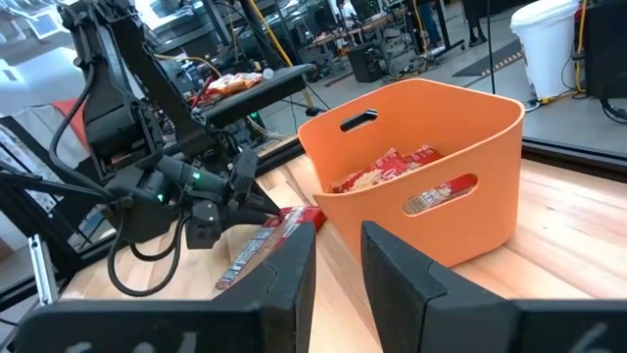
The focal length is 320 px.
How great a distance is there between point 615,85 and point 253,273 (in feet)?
8.128

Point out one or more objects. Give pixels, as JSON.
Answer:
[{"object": "basket", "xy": [421, 167]}]

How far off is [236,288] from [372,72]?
13.039 ft

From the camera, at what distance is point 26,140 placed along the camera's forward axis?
10.777ft

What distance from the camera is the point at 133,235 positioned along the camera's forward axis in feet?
1.180

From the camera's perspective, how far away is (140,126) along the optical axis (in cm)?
37.7

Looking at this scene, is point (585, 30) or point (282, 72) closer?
point (282, 72)

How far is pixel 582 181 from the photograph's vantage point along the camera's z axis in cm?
31.8

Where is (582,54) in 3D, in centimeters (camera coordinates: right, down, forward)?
(159.6, -72.5, 185.2)

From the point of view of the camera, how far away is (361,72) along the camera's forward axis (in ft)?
12.618

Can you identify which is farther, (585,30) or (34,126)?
(34,126)

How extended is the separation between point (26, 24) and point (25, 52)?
12.21 inches

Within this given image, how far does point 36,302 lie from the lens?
595mm

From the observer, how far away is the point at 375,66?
3.745 metres

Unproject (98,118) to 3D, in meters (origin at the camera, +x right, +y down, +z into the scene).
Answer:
(-0.255, -0.071, 0.376)

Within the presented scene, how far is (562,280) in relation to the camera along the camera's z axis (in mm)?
237

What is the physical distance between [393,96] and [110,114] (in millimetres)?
358

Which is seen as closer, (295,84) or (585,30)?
(295,84)
